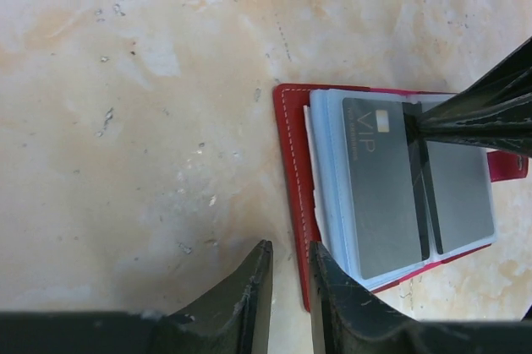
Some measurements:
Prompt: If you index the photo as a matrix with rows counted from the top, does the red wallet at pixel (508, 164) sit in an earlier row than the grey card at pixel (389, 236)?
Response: yes

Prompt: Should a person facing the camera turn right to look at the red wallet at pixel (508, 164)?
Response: no

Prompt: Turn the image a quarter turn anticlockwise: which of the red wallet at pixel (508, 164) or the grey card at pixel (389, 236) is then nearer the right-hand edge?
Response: the grey card

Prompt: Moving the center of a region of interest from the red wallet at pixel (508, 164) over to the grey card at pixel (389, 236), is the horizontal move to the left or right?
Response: left

